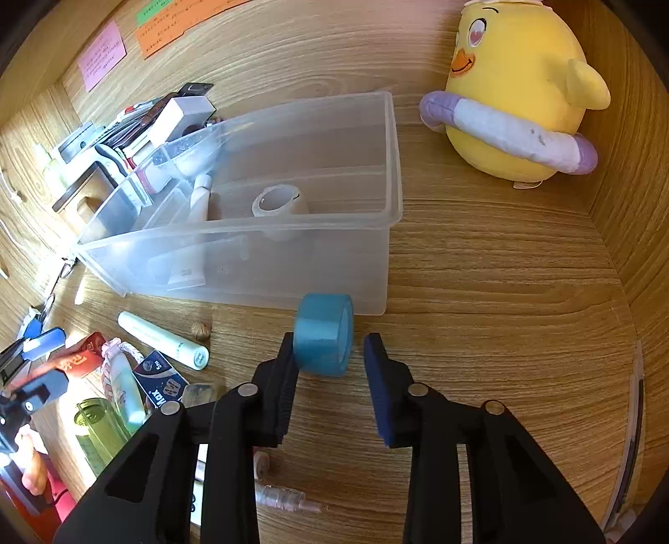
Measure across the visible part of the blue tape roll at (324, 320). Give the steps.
True span ≈ 3.6 cm
Opposite edges: (321, 374), (325, 294)
Apparent span = sqrt((325 - 321)^2 + (374 - 294)^2) = 80 px
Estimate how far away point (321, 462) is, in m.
0.098
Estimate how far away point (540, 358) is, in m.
0.099
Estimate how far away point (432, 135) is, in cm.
24.7
